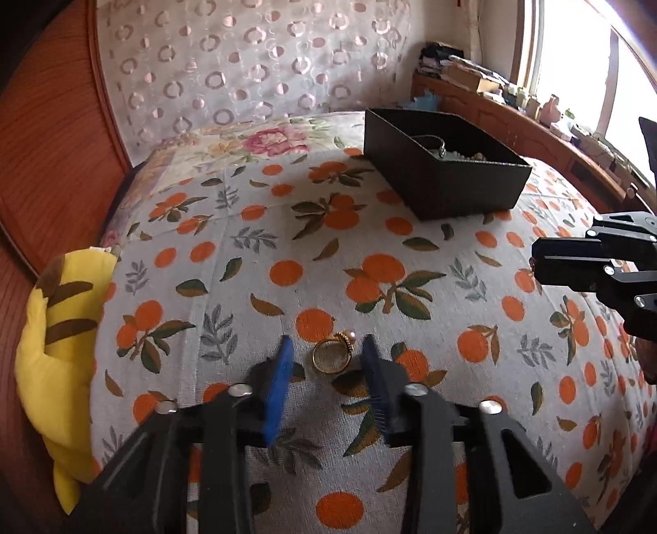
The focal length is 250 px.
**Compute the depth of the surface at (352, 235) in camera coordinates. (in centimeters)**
18.0 centimeters

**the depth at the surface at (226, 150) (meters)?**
0.882 meters

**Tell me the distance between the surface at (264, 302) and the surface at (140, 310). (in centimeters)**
9.4 centimeters

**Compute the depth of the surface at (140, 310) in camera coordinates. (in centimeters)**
14.1 centimeters

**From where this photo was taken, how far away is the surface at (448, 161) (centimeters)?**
14.4 centimeters

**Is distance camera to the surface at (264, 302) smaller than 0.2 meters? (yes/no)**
Yes

